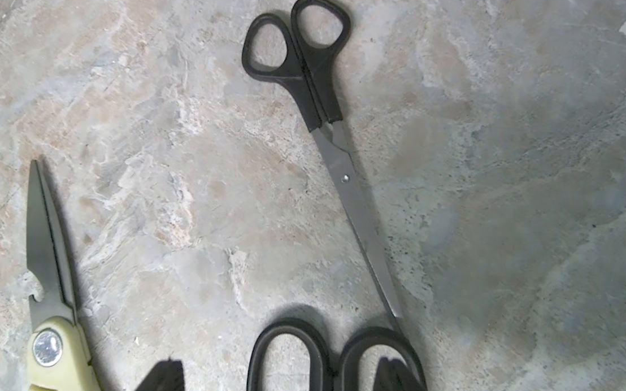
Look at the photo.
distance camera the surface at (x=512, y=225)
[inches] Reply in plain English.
Looking through the camera, the surface at (x=512, y=225) is about 7 inches away.
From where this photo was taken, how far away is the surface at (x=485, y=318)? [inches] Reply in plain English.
The distance from the camera to the surface at (x=485, y=318) is 7 inches.
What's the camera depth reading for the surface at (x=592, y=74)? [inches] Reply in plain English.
From the viewpoint of this photo, the surface at (x=592, y=74) is 7 inches away.
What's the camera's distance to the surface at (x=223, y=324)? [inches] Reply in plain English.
The distance between the camera and the surface at (x=223, y=324) comes out to 7 inches.
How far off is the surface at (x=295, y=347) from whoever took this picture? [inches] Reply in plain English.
The surface at (x=295, y=347) lies at roughly 7 inches from the camera.
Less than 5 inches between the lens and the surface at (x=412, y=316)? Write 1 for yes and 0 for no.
0
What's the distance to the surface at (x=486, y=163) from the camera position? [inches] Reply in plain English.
By my estimate, the surface at (x=486, y=163) is 7 inches from the camera.
